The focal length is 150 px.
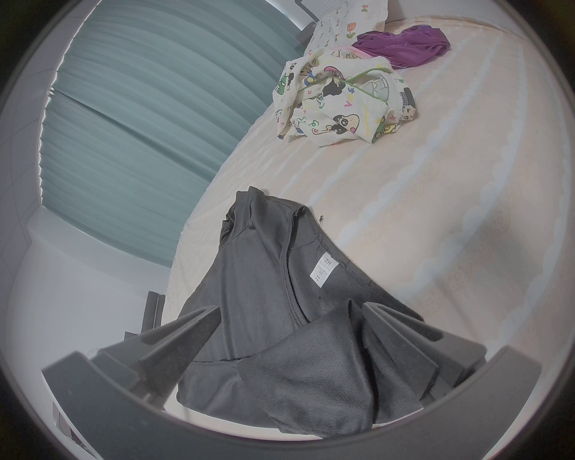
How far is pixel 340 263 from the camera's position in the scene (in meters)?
0.143

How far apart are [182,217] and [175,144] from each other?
861 mm

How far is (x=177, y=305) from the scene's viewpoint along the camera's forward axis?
521 millimetres

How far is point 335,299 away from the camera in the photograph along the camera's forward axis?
0.131m

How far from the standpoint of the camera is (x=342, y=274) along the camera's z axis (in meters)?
0.138

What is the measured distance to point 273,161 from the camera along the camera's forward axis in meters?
0.364

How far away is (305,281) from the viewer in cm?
16.1

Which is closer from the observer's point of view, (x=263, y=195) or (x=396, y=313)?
(x=396, y=313)

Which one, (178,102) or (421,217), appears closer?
(421,217)

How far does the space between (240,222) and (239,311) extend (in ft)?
0.594

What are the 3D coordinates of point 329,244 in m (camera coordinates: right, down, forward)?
(0.044, 0.016, 0.159)

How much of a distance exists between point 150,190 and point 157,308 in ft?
5.116

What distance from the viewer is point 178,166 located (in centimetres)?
125.5

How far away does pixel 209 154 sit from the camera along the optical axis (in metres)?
1.289

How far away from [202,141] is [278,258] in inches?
59.18

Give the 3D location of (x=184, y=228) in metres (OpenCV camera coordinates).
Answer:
(-0.918, -0.012, 1.234)

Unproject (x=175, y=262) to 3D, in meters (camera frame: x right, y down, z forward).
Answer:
(-0.779, 0.225, 0.931)

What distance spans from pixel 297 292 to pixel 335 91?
27.8 cm

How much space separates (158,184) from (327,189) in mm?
1817

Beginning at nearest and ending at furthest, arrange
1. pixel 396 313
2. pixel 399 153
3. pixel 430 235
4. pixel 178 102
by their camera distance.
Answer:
pixel 396 313
pixel 430 235
pixel 399 153
pixel 178 102

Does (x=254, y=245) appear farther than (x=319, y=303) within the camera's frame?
Yes

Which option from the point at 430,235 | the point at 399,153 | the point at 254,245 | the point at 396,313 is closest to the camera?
the point at 396,313

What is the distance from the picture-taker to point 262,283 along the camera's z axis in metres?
0.212
